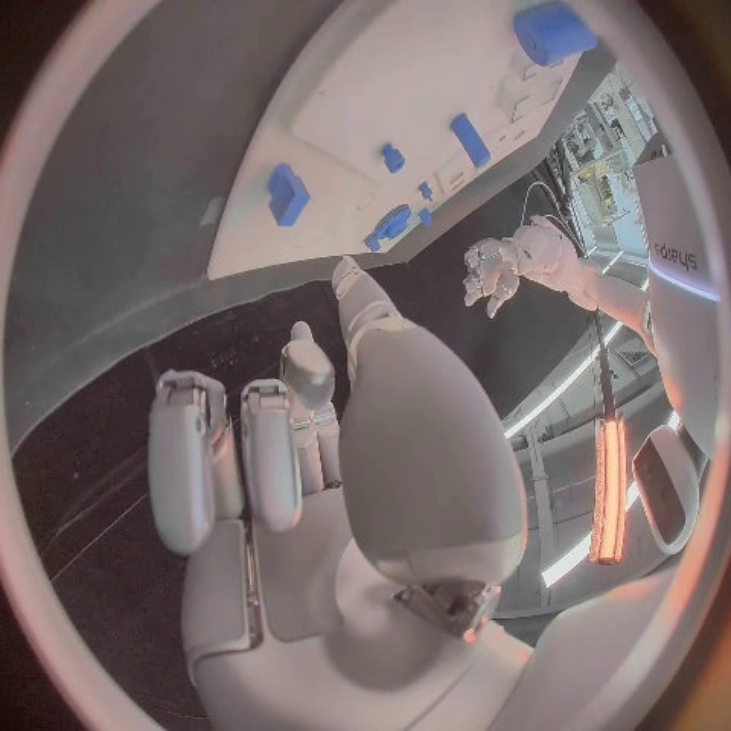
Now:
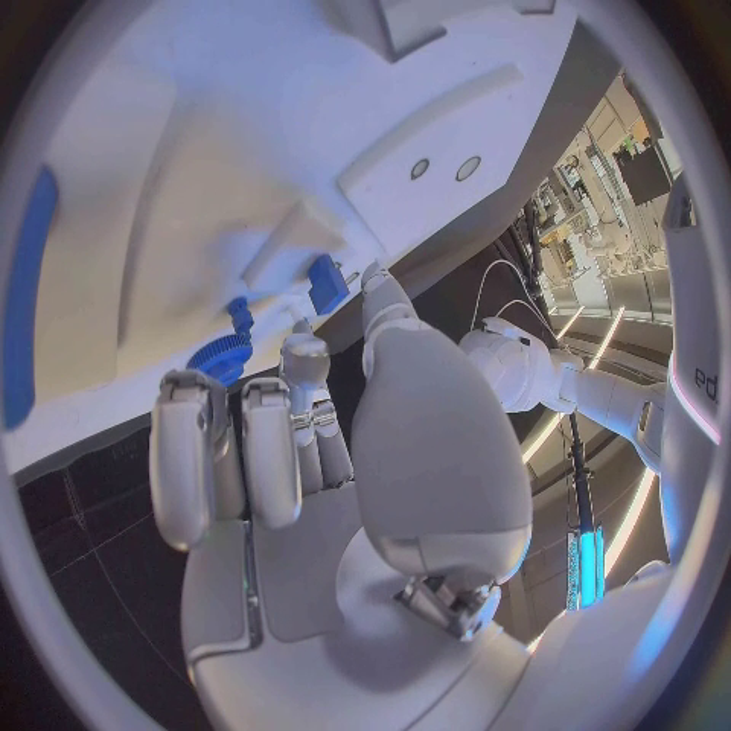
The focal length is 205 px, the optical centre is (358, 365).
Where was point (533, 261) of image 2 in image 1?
[565, 189]
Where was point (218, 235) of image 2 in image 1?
[446, 152]
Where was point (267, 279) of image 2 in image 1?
[444, 174]
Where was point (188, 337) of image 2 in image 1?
[400, 195]
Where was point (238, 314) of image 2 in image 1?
[426, 189]
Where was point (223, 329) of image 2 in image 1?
[407, 198]
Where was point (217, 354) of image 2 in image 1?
[403, 211]
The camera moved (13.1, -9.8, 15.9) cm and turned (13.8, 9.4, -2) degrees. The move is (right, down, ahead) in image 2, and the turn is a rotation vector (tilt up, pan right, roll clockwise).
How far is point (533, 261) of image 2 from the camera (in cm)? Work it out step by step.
Same point in image 1: (565, 189)
Lens distortion: too large to triangulate
Depth by eye ≈ 48.5 cm
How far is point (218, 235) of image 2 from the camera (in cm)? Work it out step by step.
Same point in image 1: (446, 152)
Lens distortion: too large to triangulate
Depth by eye ≈ 6.8 cm
